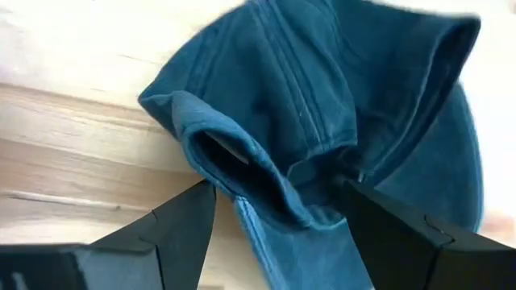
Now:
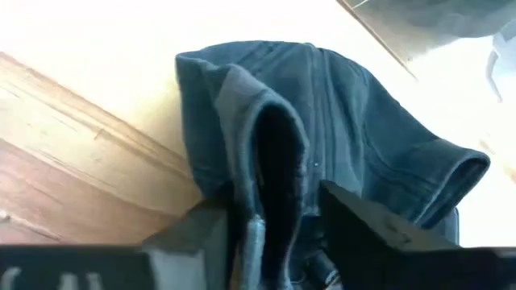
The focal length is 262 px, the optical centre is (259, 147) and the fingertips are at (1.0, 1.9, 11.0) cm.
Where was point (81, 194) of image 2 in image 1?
[154, 178]
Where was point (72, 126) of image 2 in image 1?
[128, 131]
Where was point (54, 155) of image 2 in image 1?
[124, 156]
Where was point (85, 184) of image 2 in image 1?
[156, 170]
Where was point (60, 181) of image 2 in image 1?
[137, 173]
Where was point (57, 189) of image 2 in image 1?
[138, 179]
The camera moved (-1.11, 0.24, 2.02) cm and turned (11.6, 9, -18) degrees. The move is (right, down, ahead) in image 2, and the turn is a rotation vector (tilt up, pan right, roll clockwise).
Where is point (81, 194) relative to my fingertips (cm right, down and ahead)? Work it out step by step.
Match in image 1: (154, 178)
Lens distortion: small
With the camera's turn undone = (154, 178) rotated by (-11.6, -9, 18) degrees = (84, 192)
Shift in x = 84 - 81 = 3 px, too small to triangulate
Depth by eye: about 11.1 cm
Right of the camera: about -7.7 cm
Down from the camera: about 2.0 cm
From the fingertips = (right, down, depth) - fingertips = (-7.7, 2.0, 11.1) - (1.0, 1.9, 11.0) = (-8.7, 0.1, 0.1) cm
Between the fingers? no
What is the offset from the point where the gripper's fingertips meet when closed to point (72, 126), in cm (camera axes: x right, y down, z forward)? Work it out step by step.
Match in image 1: (128, 131)
Lens distortion: small
With the camera's turn undone = (128, 131) rotated by (-11.6, -9, 18) degrees = (78, 134)
Shift in y = 134 - 126 = 8 px, too small to triangulate
Depth by eye: about 11.1 cm
Right of the camera = (x - centre x) * depth / focal length = (72 - 259) * 11.1 / 262 = -7.9 cm
Down from the camera = (y - centre y) * depth / focal length = (126 - 147) * 11.1 / 262 = -0.9 cm
From the fingertips = (right, down, depth) - fingertips = (-7.9, -0.9, 11.1) - (1.0, 1.9, 11.0) = (-8.9, -2.8, 0.1) cm
Between the fingers? no
